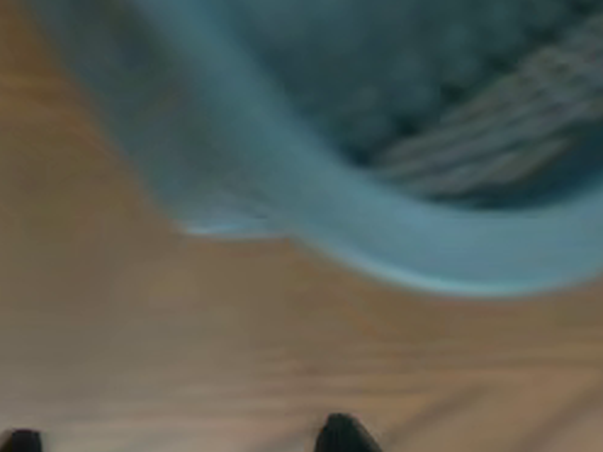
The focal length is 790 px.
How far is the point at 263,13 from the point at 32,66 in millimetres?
135

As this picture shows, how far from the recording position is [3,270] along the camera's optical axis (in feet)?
1.326

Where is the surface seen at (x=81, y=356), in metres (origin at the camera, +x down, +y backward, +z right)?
(0.070, -0.412, -0.118)

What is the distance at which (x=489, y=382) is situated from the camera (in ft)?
1.619

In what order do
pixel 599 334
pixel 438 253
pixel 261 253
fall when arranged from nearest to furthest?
pixel 438 253 → pixel 261 253 → pixel 599 334

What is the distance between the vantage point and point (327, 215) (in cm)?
17.5

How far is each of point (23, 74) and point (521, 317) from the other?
0.327 meters

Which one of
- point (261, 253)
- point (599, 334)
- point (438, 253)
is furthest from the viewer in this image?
point (599, 334)

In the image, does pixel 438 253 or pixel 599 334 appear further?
pixel 599 334

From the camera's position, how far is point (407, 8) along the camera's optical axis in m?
0.482

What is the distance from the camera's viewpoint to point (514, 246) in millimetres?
187

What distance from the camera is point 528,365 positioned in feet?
1.655

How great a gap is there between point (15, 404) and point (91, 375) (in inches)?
1.66

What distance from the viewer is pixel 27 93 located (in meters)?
0.424

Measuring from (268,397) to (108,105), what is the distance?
18.6 cm

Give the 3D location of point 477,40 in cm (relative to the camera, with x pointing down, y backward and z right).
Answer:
(-11.1, -49.5, 10.1)

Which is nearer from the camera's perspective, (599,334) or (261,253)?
(261,253)

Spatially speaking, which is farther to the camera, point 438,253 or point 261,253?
point 261,253

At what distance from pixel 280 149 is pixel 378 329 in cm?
31.5

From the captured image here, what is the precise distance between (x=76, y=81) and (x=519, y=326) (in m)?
0.299

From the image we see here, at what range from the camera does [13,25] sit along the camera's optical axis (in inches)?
16.83

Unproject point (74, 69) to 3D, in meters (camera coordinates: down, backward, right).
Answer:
(-0.090, -0.435, -0.130)

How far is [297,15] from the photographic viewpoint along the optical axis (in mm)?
456
